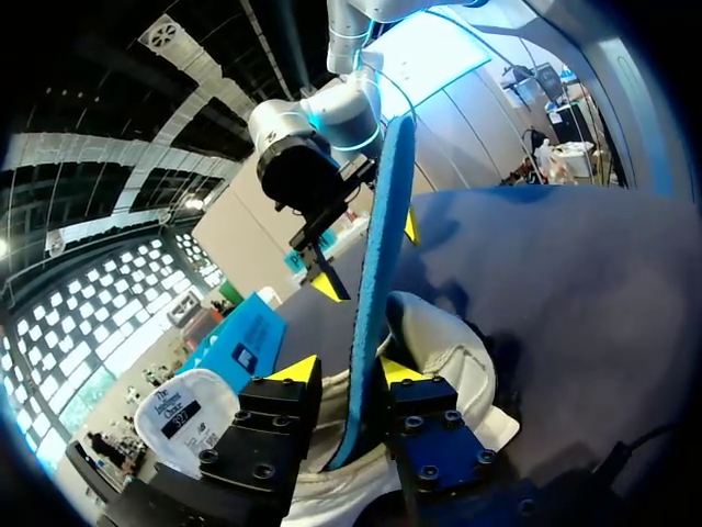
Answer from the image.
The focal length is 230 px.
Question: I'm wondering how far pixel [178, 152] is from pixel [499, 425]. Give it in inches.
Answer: 285.0 in.

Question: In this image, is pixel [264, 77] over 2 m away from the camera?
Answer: Yes.

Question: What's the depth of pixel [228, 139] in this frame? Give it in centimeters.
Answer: 571.1 cm.

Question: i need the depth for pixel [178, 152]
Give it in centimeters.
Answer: 445.1 cm.

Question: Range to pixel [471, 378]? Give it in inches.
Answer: 3.8 in.

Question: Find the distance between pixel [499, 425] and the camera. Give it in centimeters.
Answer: 9.7 cm.

